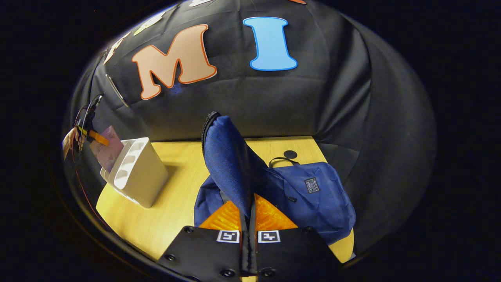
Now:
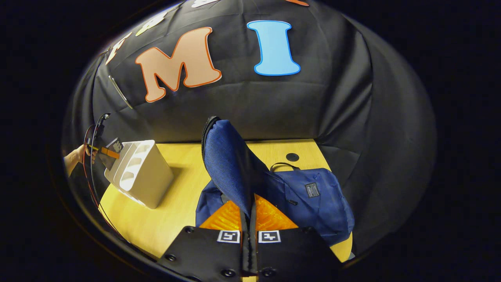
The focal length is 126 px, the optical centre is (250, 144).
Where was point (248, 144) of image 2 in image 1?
[247, 141]
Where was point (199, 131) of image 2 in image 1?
[197, 128]
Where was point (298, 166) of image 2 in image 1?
[297, 161]
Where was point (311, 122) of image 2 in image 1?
[309, 119]
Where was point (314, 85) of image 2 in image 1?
[312, 81]
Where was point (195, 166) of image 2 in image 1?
[190, 165]
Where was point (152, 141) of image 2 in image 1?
[147, 139]
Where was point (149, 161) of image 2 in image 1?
[143, 159]
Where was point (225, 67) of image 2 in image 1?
[220, 63]
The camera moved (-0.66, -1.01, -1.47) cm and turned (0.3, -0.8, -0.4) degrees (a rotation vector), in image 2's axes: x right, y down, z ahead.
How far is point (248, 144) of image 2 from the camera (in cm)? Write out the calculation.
Same point in image 1: (247, 141)
Lens distortion: small
Without the rotation = (247, 141) rotated by (-0.3, 0.8, 0.4) degrees = (249, 142)
Shift in y = 142 - 144 = -2 px, too small to triangulate
Depth ~ 57.2 cm
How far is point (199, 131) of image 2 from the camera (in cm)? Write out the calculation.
Same point in image 1: (197, 128)
Lens distortion: small
Without the rotation = (197, 128) rotated by (-0.3, 0.8, 0.4) degrees = (199, 128)
Shift in y = 128 - 131 = -3 px, too small to triangulate
Depth ~ 55.5 cm
